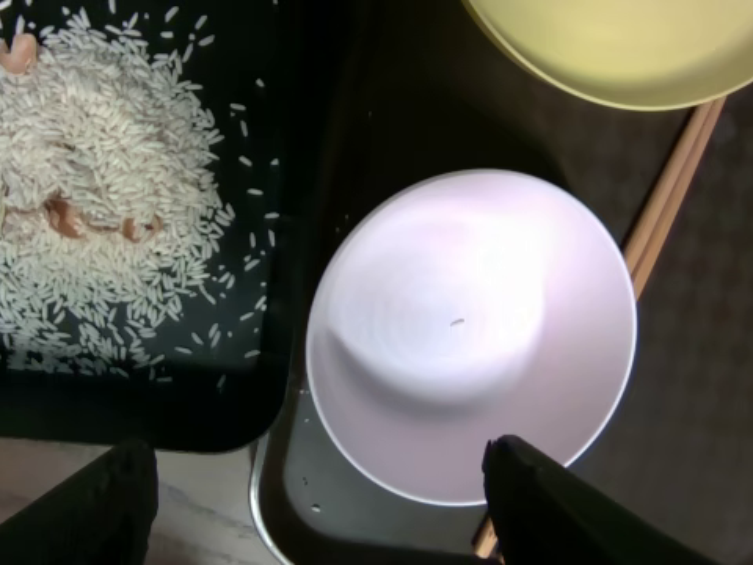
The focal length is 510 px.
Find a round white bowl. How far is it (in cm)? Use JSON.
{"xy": [472, 324], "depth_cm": 22.1}
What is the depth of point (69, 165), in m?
0.186
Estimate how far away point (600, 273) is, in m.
0.184
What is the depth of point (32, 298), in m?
0.200
